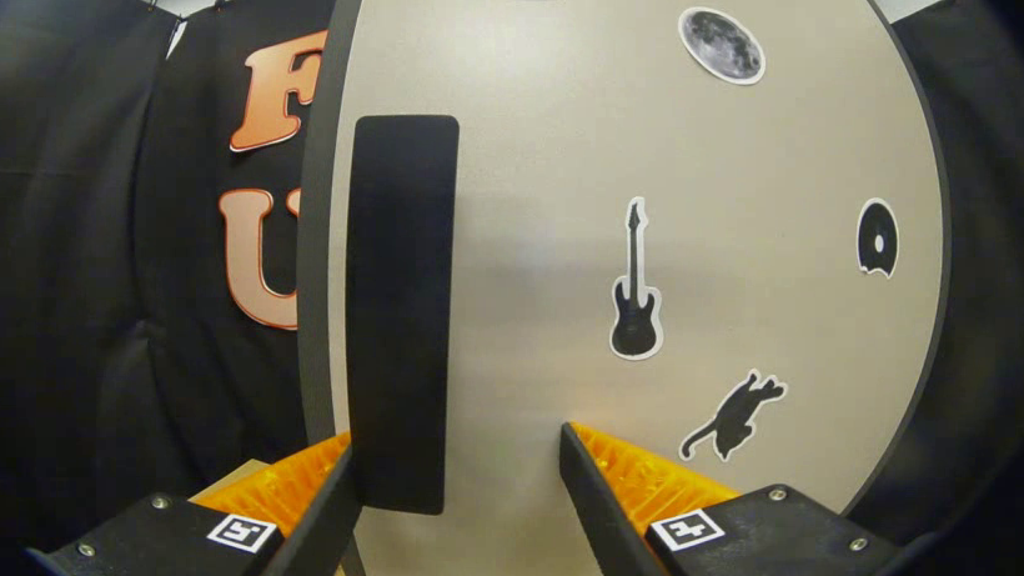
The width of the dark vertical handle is 3 centimeters.
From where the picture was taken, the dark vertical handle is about 11 centimeters away.
